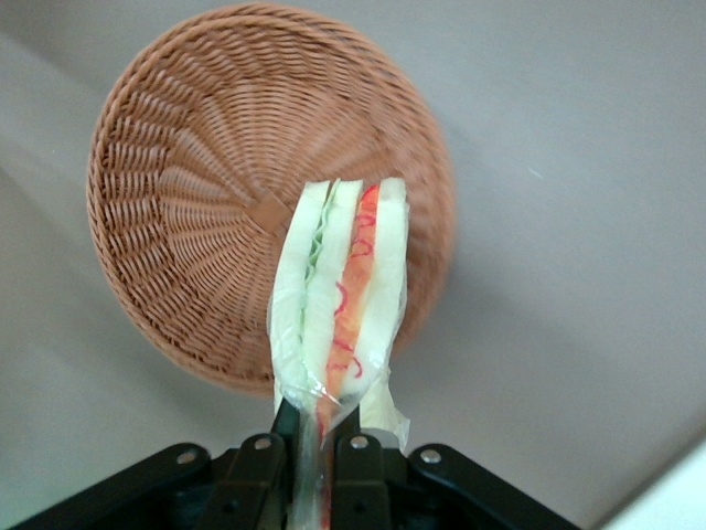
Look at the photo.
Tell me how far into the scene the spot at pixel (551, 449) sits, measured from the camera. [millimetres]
375
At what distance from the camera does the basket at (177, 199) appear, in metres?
0.374
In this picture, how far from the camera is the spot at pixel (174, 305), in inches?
14.9
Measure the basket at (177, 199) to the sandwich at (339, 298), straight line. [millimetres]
280
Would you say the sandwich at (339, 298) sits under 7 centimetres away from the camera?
Nope
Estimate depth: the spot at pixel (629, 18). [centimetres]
29.4
